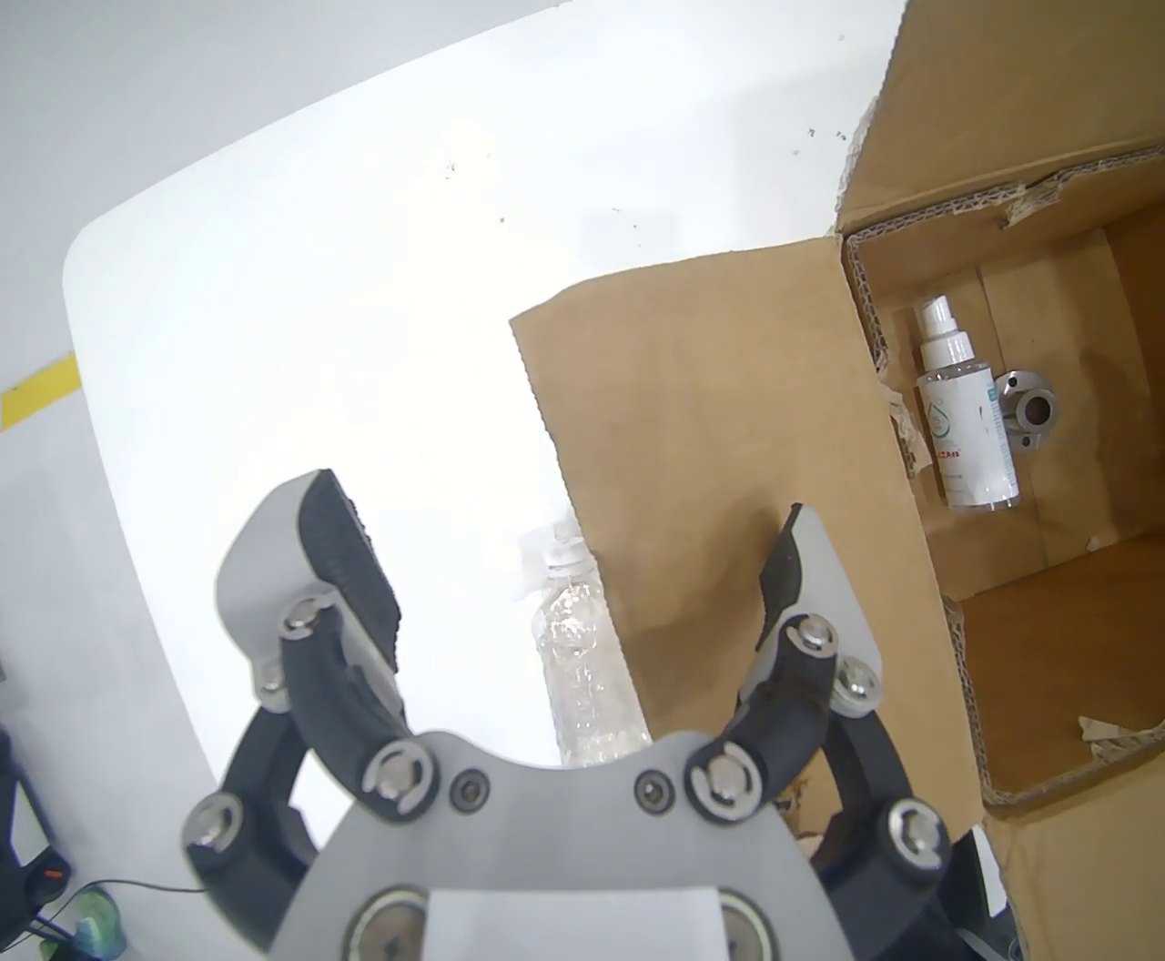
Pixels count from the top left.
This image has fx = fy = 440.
Q: How long is the spray bottle @ (965,429) at its longest point in centimeters? Tell me briefly.
A: Maybe 13.8cm.
Q: What is the depth value of the spray bottle @ (965,429) in centimeters? Tell me briefly.
A: Approximately 26.0cm.
Q: Find the depth of the round metal flange @ (1028,410). I need it in centimeters. Tell me briefly.
A: Close to 27.0cm.
